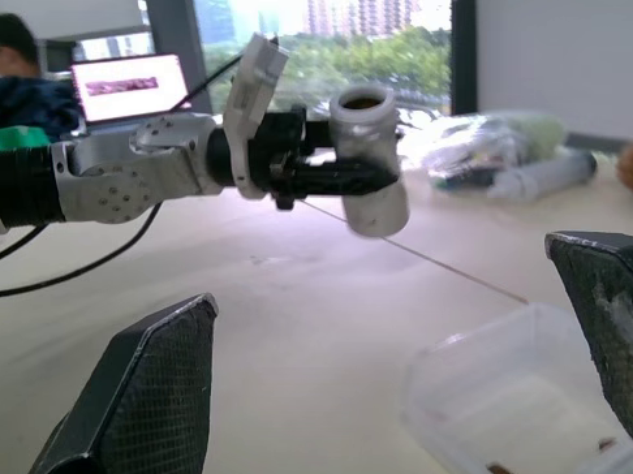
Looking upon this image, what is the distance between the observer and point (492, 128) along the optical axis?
1.958 feet

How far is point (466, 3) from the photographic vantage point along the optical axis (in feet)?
2.788

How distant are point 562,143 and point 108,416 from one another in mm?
683

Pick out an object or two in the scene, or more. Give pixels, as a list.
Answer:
- laptop screen (129,86)

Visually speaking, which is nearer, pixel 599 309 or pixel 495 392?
pixel 599 309

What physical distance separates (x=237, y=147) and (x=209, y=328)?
26.6cm

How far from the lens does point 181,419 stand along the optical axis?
79 mm

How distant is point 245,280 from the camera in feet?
1.422

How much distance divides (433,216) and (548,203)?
12.7 centimetres

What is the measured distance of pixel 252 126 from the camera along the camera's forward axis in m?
0.349

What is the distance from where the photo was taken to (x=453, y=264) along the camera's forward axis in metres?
0.449

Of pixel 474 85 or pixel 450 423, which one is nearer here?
pixel 450 423

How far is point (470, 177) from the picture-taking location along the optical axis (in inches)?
22.90

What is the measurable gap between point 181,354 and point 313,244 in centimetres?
43.1

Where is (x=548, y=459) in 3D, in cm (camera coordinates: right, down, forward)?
(11.0, 10.5, 23.4)

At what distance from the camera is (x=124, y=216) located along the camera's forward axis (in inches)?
14.92

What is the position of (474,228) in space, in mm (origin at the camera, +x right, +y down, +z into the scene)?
(161, -9, 515)

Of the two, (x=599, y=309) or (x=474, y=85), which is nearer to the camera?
(x=599, y=309)
